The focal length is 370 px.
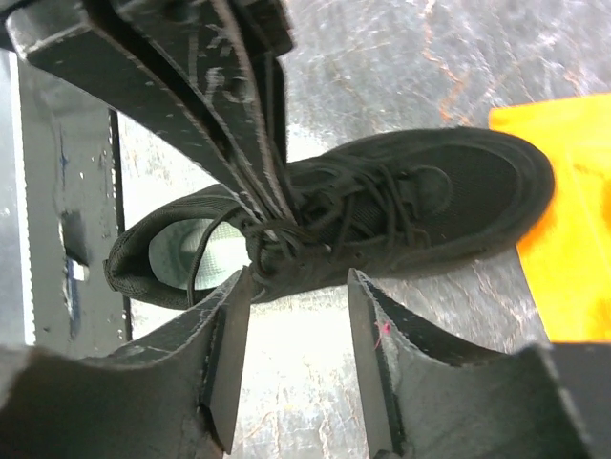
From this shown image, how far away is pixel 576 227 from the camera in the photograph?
237 mm

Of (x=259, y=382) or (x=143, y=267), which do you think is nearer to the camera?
(x=143, y=267)

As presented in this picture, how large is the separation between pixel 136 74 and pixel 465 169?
17.2cm

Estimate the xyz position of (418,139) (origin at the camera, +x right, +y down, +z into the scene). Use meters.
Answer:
(0.070, -0.056, 0.229)

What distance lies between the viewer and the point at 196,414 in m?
0.076

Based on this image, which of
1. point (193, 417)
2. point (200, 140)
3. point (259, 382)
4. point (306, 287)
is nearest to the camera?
point (193, 417)

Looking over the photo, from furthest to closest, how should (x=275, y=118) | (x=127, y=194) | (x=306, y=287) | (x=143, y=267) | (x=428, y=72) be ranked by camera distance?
(x=127, y=194) > (x=428, y=72) > (x=143, y=267) > (x=306, y=287) > (x=275, y=118)

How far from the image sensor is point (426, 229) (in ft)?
0.673

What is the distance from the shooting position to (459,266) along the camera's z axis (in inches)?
9.50

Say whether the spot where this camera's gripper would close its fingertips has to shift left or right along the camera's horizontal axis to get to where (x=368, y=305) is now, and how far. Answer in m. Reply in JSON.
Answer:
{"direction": "right", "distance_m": 0.021}

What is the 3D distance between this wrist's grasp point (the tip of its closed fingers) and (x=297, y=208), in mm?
45

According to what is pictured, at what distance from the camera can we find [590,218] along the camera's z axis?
23.2 centimetres

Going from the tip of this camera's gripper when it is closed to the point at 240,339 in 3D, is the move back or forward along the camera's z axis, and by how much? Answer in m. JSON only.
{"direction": "back", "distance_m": 0.024}

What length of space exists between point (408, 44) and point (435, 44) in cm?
2.0

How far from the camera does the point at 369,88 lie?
29.2 centimetres

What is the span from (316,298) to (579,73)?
24.3 centimetres

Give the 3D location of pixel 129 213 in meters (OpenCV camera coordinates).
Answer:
(-0.167, -0.016, 0.356)

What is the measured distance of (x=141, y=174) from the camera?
0.353 metres

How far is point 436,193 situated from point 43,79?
0.419 meters

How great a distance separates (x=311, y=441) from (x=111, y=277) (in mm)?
199

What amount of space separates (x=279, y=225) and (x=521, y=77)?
0.216 metres

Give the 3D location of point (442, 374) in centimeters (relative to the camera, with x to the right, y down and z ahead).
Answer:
(1.9, 2.0, 5.2)

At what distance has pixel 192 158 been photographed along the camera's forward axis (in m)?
0.137

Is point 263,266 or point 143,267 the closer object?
point 263,266

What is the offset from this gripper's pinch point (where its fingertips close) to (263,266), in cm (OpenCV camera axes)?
(-1.9, -0.2, 4.2)

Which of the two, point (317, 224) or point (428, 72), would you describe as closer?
point (317, 224)

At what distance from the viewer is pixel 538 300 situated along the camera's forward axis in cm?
25.1
